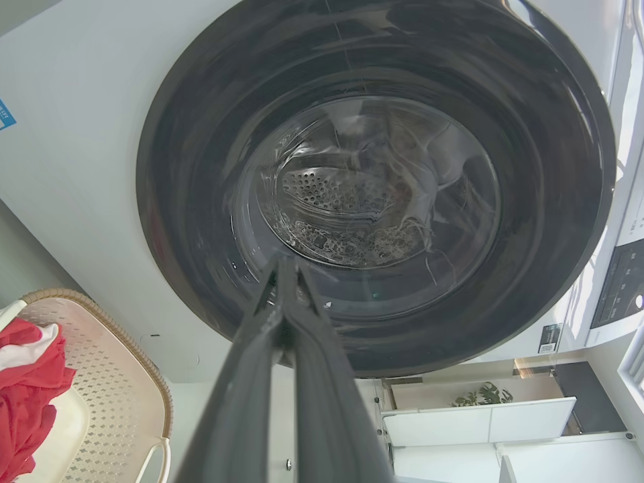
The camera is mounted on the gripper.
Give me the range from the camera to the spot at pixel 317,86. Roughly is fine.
approximately 300 mm
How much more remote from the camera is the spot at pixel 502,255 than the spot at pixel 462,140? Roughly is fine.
approximately 56 mm
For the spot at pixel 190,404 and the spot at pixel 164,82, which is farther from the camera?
the spot at pixel 190,404
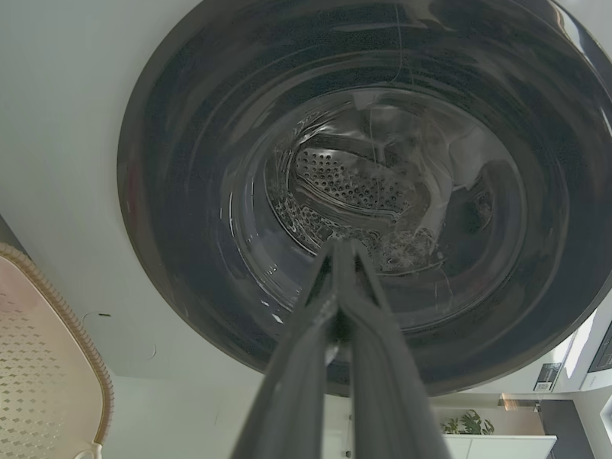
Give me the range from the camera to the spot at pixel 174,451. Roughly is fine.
approximately 858 mm
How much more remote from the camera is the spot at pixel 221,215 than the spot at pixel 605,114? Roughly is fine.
approximately 144 mm
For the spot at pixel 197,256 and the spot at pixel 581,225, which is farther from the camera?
the spot at pixel 197,256
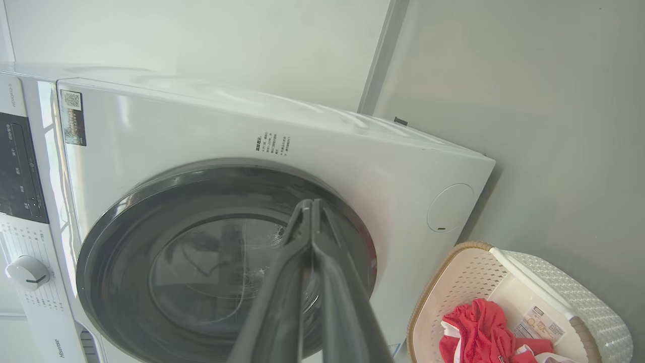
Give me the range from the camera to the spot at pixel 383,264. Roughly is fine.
approximately 522 mm
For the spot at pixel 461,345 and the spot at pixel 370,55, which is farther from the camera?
the spot at pixel 370,55
